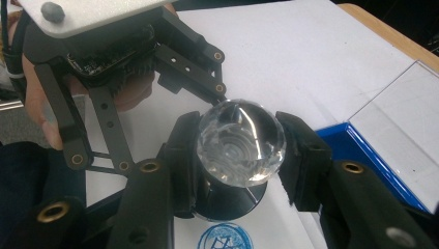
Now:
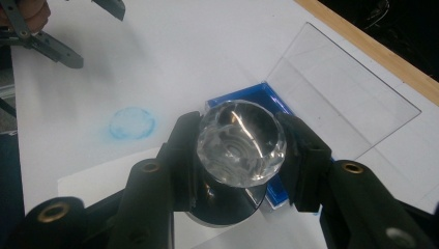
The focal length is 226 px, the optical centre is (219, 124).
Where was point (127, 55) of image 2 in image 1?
hidden
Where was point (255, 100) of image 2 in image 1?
[338, 142]
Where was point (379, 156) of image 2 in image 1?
out of view
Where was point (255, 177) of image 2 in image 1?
moved
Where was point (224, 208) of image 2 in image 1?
moved
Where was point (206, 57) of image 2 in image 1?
[276, 86]
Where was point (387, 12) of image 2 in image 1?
out of view
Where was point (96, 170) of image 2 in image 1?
hidden
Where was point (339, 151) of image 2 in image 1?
out of view
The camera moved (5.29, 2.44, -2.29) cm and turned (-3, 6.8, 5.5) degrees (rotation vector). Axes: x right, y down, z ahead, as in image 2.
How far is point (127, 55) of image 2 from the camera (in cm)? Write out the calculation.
Same point in image 1: hidden, so can't triangulate
Depth by eye: about 31.3 cm
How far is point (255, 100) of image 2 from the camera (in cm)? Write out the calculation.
Same point in image 1: (338, 142)
Lens distortion: small
Corrected for the turn = (338, 142) rotated by (3, -6.8, -5.5) degrees = (306, 120)
Disparity in x = 306 - 255 = 51 px
Pixels from centre = 306 - 219 = 87 px
Depth = (focal length * move right - pixels from centre * move ahead) / disparity = (226 * 5.29 - 87 * (-2.29)) / 51 = (1195.54 - (-199.23)) / 51 = 1394.77 / 51 = 27.3 cm
